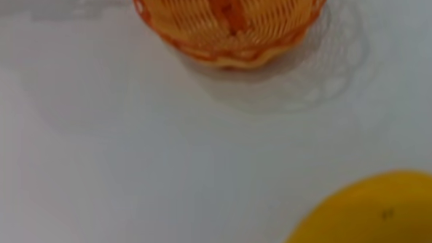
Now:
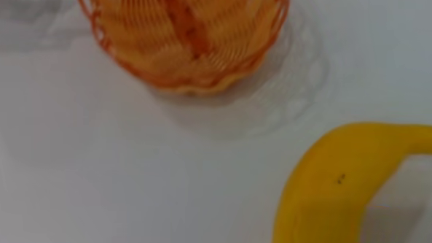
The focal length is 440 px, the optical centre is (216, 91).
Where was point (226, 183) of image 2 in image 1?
[264, 158]
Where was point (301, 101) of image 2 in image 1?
[339, 81]
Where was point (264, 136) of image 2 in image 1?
[301, 114]
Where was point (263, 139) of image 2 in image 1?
[301, 116]
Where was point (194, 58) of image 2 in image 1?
[230, 34]
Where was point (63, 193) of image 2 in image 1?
[100, 161]
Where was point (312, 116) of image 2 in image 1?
[351, 95]
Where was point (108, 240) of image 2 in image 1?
[146, 208]
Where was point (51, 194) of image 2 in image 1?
[88, 161]
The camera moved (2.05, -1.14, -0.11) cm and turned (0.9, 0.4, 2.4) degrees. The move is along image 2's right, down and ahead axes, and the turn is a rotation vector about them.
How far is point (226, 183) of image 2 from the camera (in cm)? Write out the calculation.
Match in image 1: (264, 158)
Lens distortion: small
Without the rotation = (264, 158) rotated by (-0.9, -0.4, -2.4) degrees = (264, 163)
Disparity in x = 264 − 226 = 38 px
Pixels from centre = 264 − 216 = 48 px
Depth = (focal length × move right − pixels from centre × move ahead) ÷ disparity = (440 × 2.05 − 48 × (-0.11)) ÷ 38 = (902 − (-5.28)) ÷ 38 = 907.28 ÷ 38 = 23.9 cm
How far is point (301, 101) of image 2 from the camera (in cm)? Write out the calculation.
Match in image 1: (339, 81)
Lens distortion: small
Without the rotation = (339, 81) rotated by (-0.9, -0.4, -2.4) degrees = (335, 83)
Disparity in x = 335 − 301 = 34 px
Pixels from centre = 335 − 216 = 119 px
Depth = (focal length × move right − pixels from centre × move ahead) ÷ disparity = (440 × 2.05 − 119 × (-0.11)) ÷ 34 = (902 − (-13.09)) ÷ 34 = 915.09 ÷ 34 = 26.9 cm
